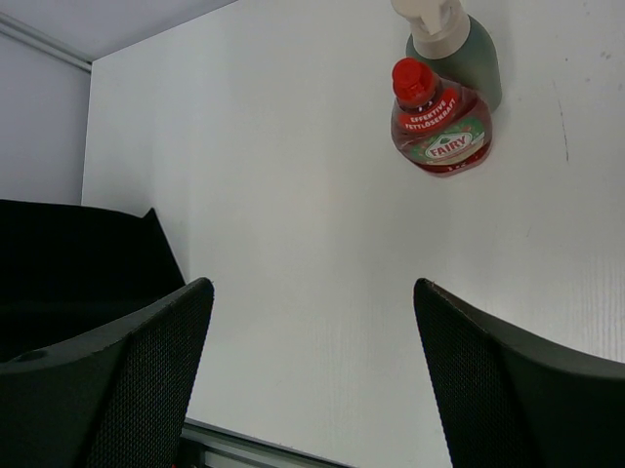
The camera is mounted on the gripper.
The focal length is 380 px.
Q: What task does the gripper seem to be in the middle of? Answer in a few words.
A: Reaching towards bottles
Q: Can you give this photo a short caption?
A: Gripper facing two bottles on a pale surface
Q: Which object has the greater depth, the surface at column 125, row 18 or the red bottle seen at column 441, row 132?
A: The surface at column 125, row 18.
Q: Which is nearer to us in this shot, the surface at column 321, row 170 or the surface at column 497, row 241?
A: The surface at column 497, row 241.
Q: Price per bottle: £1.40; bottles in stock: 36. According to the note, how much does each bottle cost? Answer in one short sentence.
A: Each bottle costs £1.40.
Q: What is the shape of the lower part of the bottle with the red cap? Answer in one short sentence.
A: It is wide and rounded.
